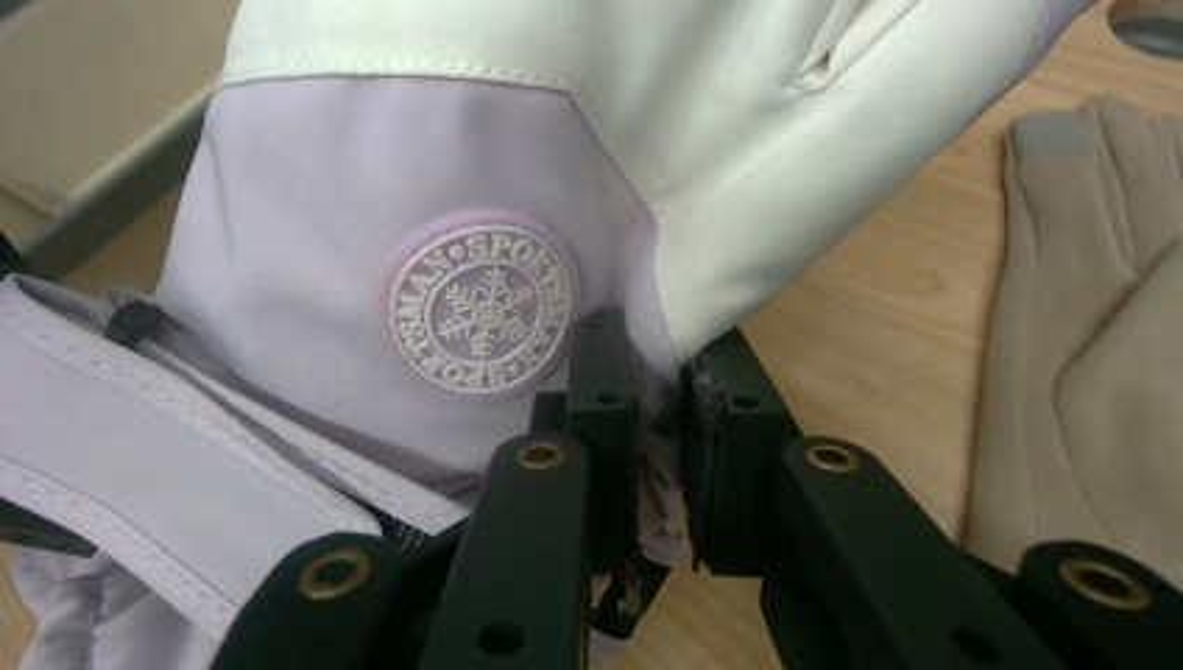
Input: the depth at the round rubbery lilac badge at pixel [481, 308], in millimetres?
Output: Roughly 88 mm.
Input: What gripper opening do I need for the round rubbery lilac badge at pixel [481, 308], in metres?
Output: Roughly 0.027 m.
